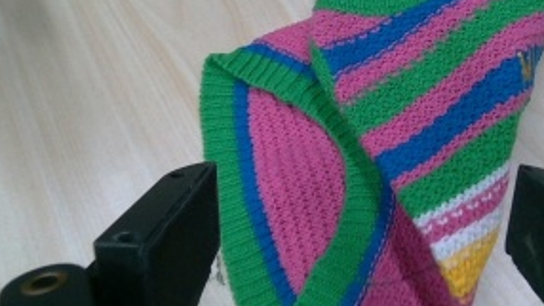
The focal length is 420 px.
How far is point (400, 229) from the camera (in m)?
0.18
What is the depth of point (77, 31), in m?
0.23
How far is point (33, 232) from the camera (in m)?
0.20
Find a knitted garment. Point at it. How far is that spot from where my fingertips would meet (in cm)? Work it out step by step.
Where the fingertips would meet: at (355, 179), depth ~ 11.2 cm
Knitted garment: at (360, 109), depth ~ 18.1 cm
Ahead = object depth - fingertip depth = 18.1 - 11.2 = 6.9 cm
Right of the fingertips ~ 0.8 cm
Down from the fingertips ~ -2.7 cm
Total distance = sqrt(ahead**2 + right**2 + down**2) = sqrt(6.9**2 + 0.8**2 + (-2.7)**2) = 7.5 cm
